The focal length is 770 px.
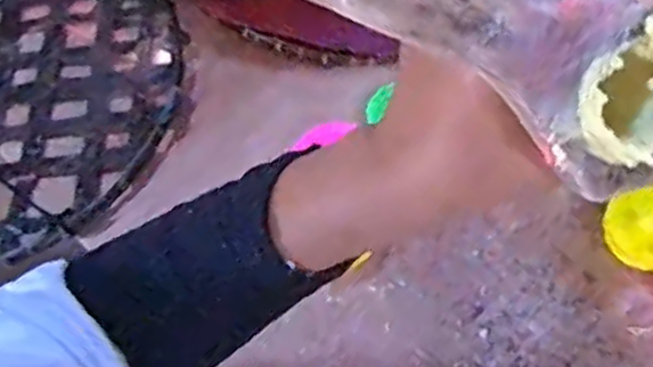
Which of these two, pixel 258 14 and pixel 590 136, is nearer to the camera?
pixel 590 136

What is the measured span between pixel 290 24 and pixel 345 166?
0.392 metres

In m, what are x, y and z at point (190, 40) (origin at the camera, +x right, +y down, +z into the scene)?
(-0.119, -0.128, 0.685)

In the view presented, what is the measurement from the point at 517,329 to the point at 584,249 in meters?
0.081

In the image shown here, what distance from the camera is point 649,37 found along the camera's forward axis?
0.241m

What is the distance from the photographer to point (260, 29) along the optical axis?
0.681 m

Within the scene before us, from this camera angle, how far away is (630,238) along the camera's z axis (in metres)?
0.545

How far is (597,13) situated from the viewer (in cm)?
23.2

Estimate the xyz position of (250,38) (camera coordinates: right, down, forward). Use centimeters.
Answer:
(-6.7, -13.0, 68.3)

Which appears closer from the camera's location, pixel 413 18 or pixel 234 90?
pixel 413 18

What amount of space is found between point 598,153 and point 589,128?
1.1cm

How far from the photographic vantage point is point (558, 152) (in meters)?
0.243

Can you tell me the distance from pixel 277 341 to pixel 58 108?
0.937ft

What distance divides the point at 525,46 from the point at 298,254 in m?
0.150

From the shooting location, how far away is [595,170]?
25.3 centimetres

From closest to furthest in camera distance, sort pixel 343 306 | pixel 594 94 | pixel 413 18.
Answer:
1. pixel 413 18
2. pixel 594 94
3. pixel 343 306

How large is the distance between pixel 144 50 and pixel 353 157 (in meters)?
0.429

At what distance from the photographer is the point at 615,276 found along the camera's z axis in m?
0.546

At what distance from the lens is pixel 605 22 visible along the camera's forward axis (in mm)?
235

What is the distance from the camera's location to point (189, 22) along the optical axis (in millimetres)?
689

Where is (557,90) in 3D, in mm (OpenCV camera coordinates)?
(73, -29, 235)

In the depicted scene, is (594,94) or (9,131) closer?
(594,94)

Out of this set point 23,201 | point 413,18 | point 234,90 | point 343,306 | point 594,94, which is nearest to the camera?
point 413,18
